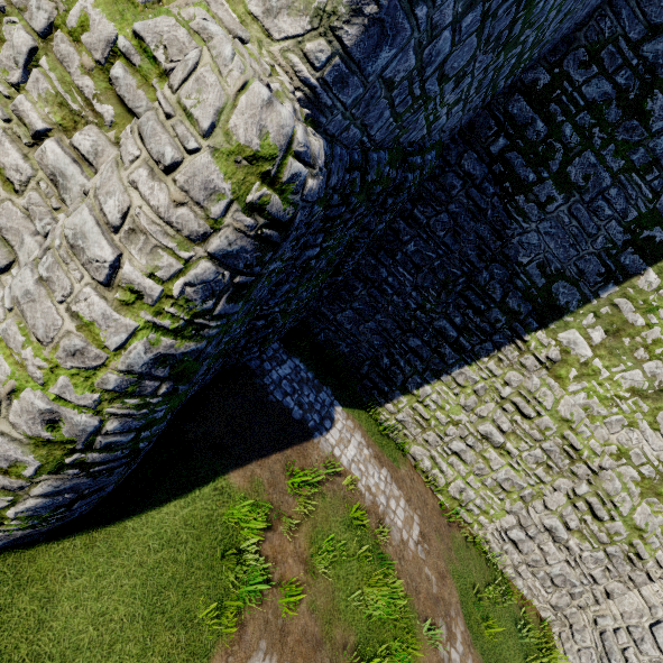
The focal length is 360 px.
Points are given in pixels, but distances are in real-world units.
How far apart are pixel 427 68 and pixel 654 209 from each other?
852 cm

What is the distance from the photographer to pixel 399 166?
6.91m

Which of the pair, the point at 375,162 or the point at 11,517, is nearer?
the point at 11,517

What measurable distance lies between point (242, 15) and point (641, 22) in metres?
10.4

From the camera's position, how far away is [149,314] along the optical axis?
10.1 feet

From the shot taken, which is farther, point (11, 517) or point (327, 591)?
point (327, 591)

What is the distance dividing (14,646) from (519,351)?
11.9m

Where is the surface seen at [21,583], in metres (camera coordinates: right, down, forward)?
(-3.70, 3.01, 4.25)

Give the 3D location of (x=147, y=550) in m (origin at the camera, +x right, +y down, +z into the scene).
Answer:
(-2.61, 3.10, 5.07)

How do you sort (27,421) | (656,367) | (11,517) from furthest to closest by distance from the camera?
(656,367), (11,517), (27,421)

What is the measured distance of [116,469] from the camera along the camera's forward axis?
4.15 m

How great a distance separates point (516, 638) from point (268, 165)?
13.8 meters

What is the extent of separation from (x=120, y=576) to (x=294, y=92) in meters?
6.13

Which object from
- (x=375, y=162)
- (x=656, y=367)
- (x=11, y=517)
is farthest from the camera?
(x=656, y=367)

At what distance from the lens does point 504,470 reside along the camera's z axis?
458 inches

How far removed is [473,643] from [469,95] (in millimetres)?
12469

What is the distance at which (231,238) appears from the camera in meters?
3.00

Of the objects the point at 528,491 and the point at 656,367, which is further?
the point at 528,491

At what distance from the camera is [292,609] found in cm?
613

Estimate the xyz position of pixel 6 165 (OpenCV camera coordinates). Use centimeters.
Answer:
(-293, -150, 320)

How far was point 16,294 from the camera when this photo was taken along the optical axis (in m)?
3.08

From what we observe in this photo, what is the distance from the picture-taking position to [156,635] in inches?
182

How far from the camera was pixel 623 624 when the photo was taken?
11.6 meters
